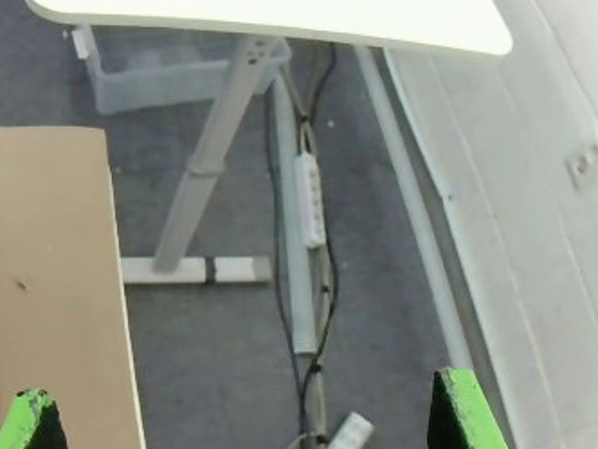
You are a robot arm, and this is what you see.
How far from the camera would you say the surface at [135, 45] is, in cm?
Its depth is about 166.7 cm.
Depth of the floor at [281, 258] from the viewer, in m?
Depth: 1.594 m.
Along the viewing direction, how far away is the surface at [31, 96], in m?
1.572 m, roughly.
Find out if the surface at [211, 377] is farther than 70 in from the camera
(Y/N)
N.
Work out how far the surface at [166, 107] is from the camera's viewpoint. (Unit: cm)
About 170.9 cm.
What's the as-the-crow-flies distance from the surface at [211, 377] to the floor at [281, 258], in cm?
About 35.0 cm.
